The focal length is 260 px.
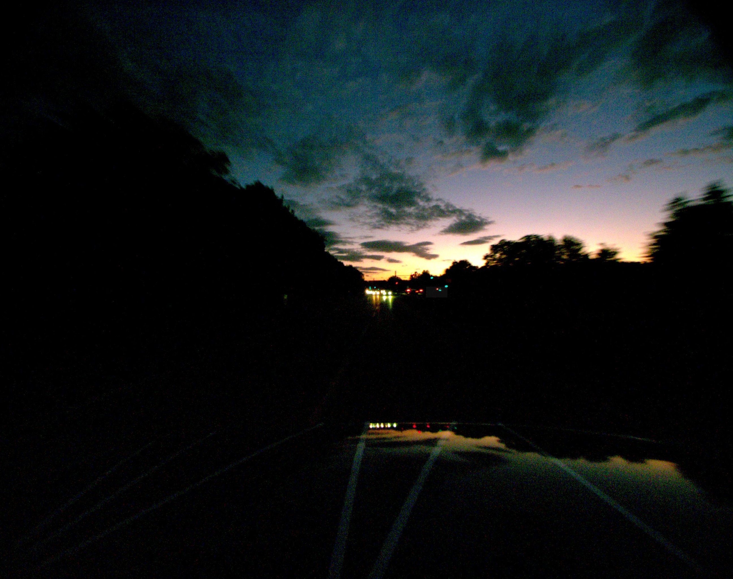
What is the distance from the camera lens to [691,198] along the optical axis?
81.5 ft

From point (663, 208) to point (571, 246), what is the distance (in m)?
22.4

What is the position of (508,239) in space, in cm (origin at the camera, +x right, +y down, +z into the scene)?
(3119, -1169, 5732)

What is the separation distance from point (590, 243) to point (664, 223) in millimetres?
21044

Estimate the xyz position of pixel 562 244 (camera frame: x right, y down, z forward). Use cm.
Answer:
(3753, -921, 4972)

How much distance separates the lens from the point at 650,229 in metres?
29.2

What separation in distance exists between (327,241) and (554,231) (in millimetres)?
49355

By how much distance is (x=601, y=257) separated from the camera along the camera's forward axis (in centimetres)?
4209

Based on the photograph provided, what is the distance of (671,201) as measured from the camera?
83.8 ft

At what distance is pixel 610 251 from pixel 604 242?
1.77 metres

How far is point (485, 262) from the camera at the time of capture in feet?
196

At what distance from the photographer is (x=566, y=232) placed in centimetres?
4868

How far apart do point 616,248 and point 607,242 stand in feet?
5.22

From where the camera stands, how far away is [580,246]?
46271 millimetres

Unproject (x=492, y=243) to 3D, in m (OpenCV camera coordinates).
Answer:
(28.96, -11.44, 59.85)

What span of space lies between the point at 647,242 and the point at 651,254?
6.85 feet

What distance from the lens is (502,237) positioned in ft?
197

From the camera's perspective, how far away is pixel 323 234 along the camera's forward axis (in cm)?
6304
